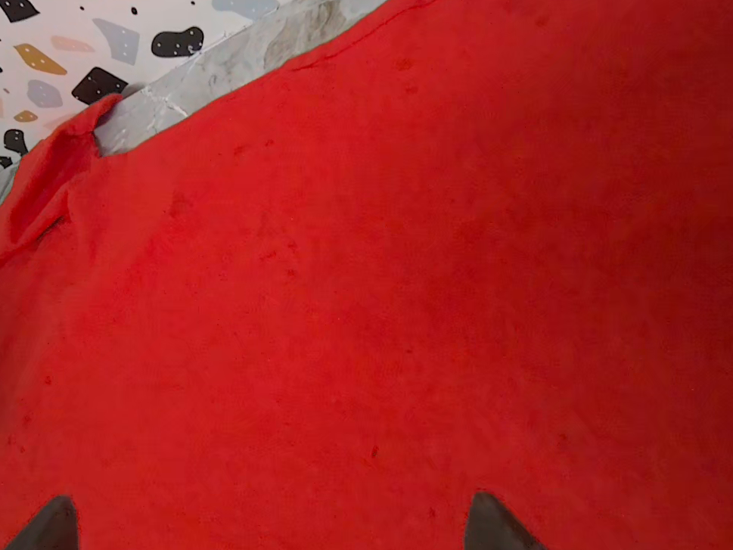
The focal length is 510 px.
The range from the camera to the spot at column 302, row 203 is 9.5 in.
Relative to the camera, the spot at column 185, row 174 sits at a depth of 11.6 in.
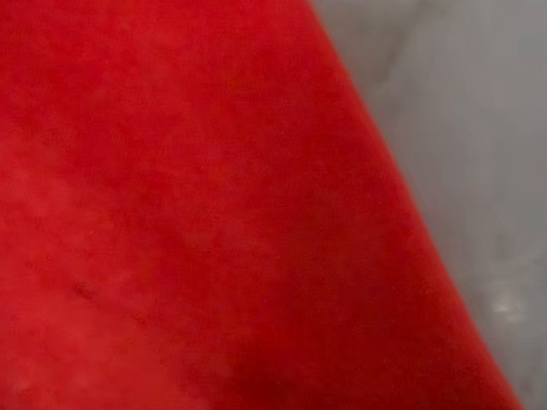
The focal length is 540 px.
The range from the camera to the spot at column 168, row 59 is 3.6 in.
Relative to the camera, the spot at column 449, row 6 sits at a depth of 3.3 in.
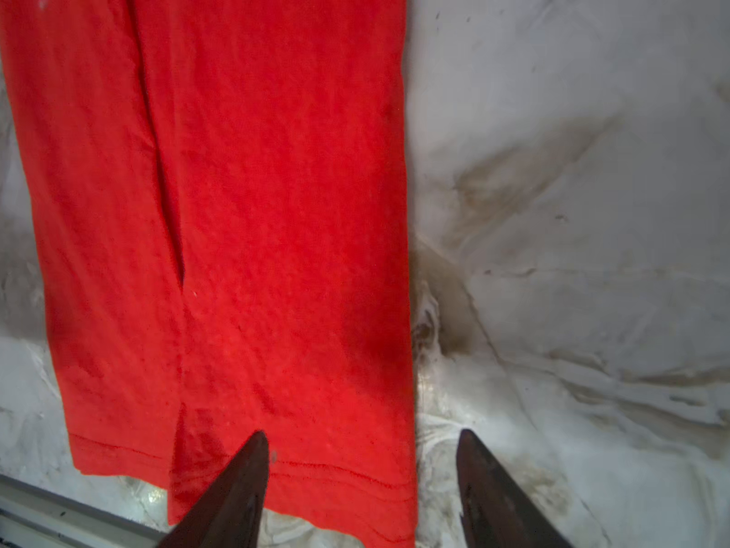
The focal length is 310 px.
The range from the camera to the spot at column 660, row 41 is 3.7 in.
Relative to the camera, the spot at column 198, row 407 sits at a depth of 6.5 in.
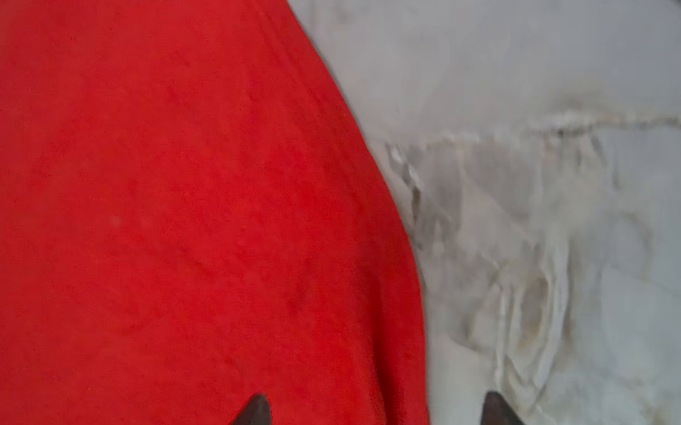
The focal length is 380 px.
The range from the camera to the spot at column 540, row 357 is 6.1 in.
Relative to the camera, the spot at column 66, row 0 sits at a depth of 11.0 in.
